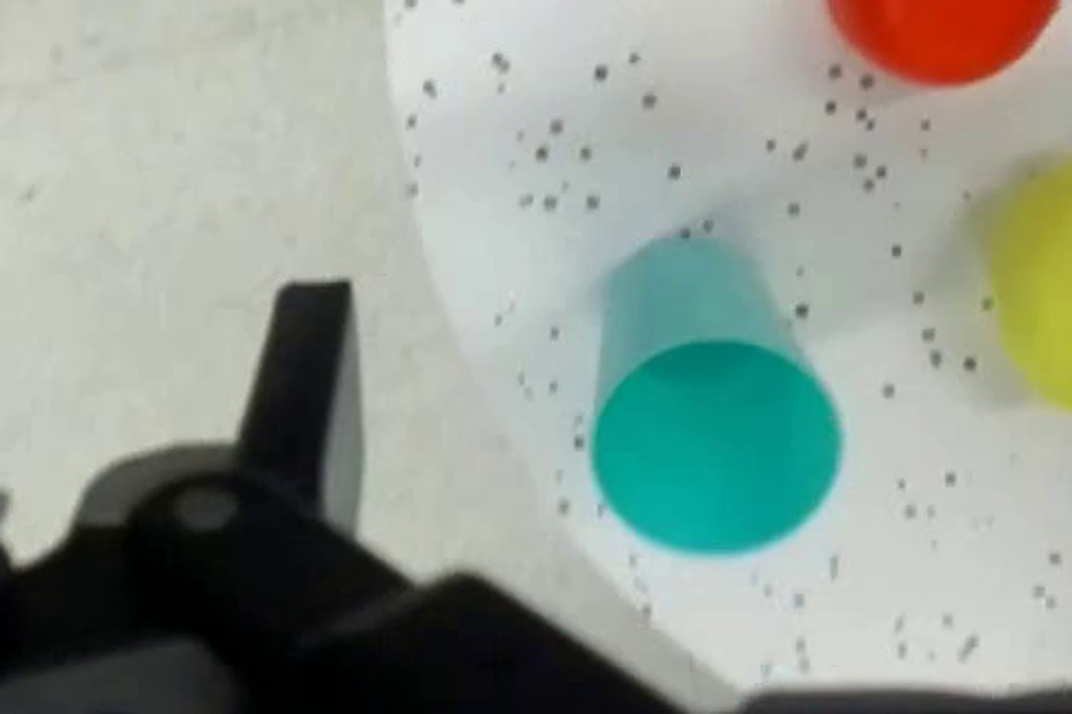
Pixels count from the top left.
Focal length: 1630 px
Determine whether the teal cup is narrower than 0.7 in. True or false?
False

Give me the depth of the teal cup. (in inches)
11.9

